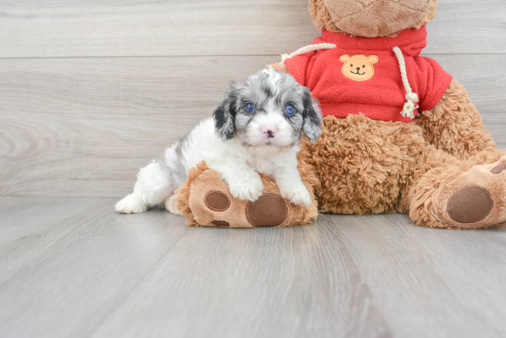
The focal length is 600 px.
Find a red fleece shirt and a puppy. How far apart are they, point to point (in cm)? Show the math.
Red fleece shirt: at (379, 84), depth: about 74.8 cm
Puppy: at (238, 144), depth: about 70.1 cm
Difference in the image plane: about 19.1 cm
Depth difference = 74.8 - 70.1 = 4.7 cm
Distance = sqrt(difference in the image plane^2 + depth difference^2) = sqrt(19.1^2 + 4.7^2) = 19.7 cm
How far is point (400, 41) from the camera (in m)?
0.761
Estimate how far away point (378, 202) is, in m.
0.771
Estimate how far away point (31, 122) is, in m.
0.938
